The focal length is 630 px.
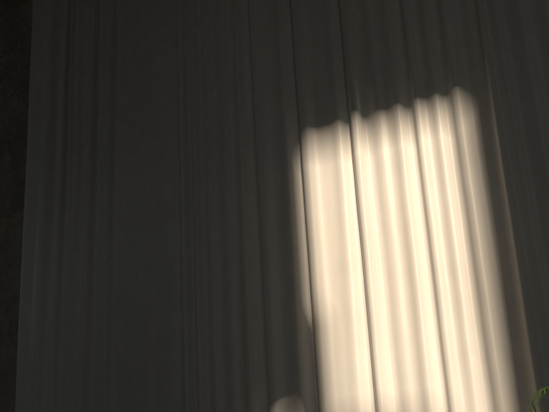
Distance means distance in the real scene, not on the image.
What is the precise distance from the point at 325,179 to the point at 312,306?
4.50 ft

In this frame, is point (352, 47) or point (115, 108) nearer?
point (352, 47)

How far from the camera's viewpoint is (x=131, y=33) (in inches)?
342

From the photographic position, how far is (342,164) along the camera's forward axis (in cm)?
676

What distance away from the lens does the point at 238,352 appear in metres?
6.61

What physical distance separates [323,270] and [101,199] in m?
3.27

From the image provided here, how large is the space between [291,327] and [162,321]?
5.34 feet

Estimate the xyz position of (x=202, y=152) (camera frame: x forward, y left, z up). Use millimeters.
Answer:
(7654, 855, 624)

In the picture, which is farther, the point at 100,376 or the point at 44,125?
the point at 44,125

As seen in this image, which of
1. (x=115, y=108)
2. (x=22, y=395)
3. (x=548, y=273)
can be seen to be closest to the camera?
(x=548, y=273)

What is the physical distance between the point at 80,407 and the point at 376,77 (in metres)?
5.02

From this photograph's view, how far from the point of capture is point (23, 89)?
963 centimetres

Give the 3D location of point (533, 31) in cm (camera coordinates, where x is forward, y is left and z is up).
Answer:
(636, -245, 163)

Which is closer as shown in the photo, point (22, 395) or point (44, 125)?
point (22, 395)

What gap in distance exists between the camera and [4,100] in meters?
9.75

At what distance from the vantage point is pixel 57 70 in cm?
922

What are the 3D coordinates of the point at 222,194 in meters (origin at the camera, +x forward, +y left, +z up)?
(7.30, 0.59, 0.13)

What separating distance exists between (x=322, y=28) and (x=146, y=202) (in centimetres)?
285

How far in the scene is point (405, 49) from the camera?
6917 millimetres

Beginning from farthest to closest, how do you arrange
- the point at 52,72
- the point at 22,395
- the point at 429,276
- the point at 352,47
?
1. the point at 52,72
2. the point at 22,395
3. the point at 352,47
4. the point at 429,276

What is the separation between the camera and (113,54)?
8.74 m

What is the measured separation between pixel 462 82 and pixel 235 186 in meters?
2.62

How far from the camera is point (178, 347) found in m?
6.98
